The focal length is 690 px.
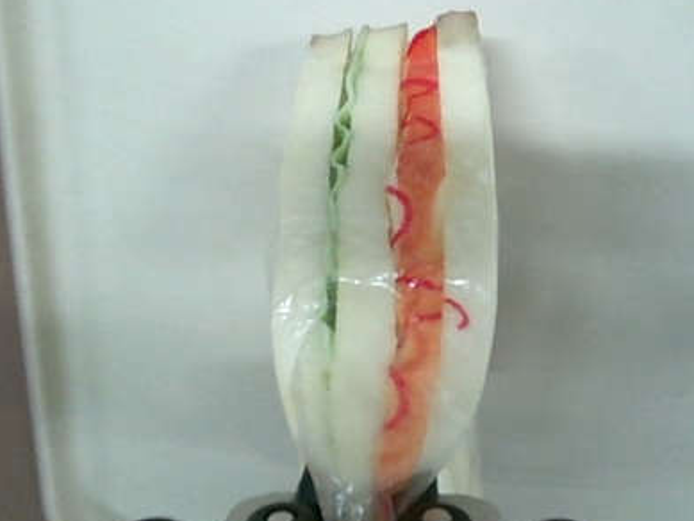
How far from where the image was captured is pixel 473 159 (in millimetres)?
156

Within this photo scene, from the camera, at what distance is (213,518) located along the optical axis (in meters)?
0.28

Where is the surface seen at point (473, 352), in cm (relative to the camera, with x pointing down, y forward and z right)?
(1.9, 14.0, 2.6)

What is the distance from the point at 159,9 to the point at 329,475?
156 mm

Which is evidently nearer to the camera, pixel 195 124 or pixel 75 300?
pixel 195 124

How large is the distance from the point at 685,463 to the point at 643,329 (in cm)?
5.9

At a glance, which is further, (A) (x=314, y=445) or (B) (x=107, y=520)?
(B) (x=107, y=520)

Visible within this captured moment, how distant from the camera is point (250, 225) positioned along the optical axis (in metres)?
0.24

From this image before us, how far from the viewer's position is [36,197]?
0.808 feet

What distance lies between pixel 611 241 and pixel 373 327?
116 millimetres

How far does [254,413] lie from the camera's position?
263mm

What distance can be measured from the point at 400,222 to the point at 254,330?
0.376ft

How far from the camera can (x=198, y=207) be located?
240 mm

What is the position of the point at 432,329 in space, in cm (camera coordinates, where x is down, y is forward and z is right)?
(1.4, 14.1, 1.8)

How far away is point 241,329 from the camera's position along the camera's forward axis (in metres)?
0.25

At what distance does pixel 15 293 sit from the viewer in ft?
0.86

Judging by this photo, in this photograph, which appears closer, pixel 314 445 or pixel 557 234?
pixel 314 445

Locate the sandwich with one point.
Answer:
(386, 289)
